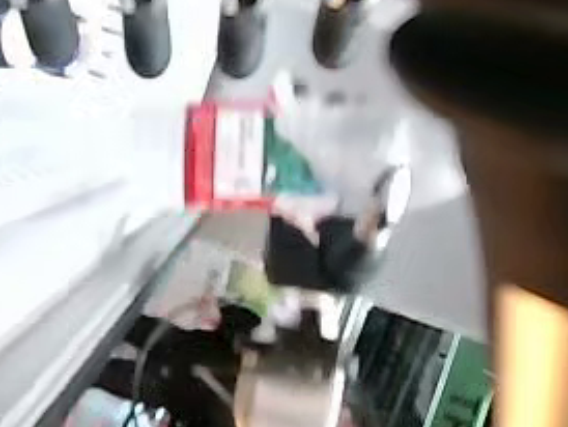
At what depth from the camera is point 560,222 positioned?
0.266ft

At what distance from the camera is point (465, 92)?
74 mm

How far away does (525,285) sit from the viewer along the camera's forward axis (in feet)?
0.305

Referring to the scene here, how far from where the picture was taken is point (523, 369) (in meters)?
0.103

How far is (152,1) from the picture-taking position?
0.179 meters

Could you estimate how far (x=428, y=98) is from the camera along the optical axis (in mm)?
79

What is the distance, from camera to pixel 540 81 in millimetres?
69

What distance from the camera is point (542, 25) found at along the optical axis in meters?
0.065
